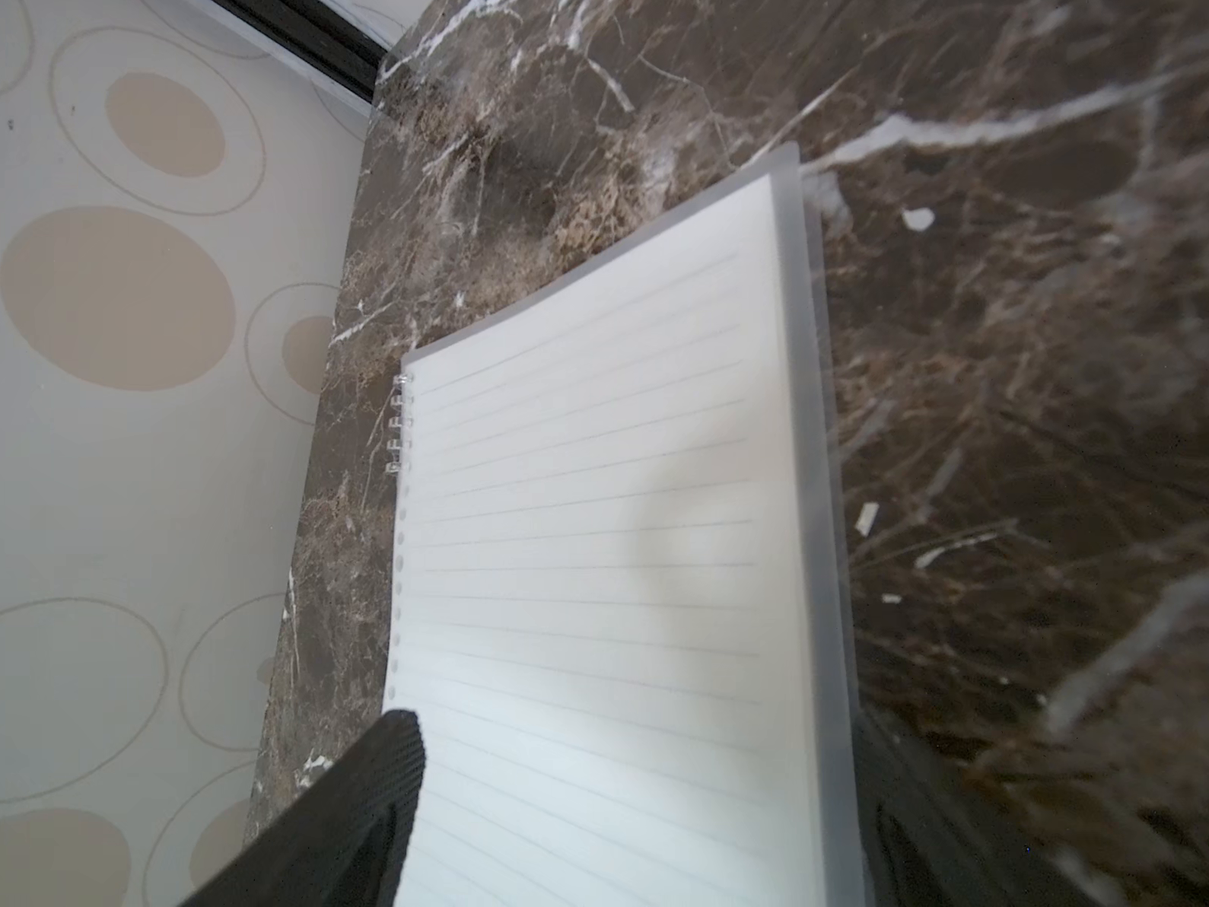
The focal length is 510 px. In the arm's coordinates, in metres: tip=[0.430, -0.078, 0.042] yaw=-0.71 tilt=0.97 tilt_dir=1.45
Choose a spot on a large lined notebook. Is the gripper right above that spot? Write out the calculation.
Large lined notebook: pixel (620, 670)
Spot straight below the gripper: (712, 714)
Error right in the image ≈ -0.028 m
Error up in the image ≈ 0.008 m
Image right, in the arm's axes = (cos(yaw), sin(yaw)) = (cos(-0.71), sin(-0.71)) = (0.758, -0.652)
Image up, in the arm's axes = (-sin(yaw), cos(yaw)) = (0.652, 0.758)
Move = error right * image right + error up * image up = -0.028 * (0.758, -0.652) + 0.008 * (0.652, 0.758) = (-0.016, 0.024) m
New position = tip + move = (0.430, -0.078) + (-0.016, 0.024) = (0.414, -0.054) m
Distance to move = sqrt((-0.016)^2 + 0.024^2) = 0.029 m
Lined up (within 0.02 m)? 0.029 >= 0.02, so no
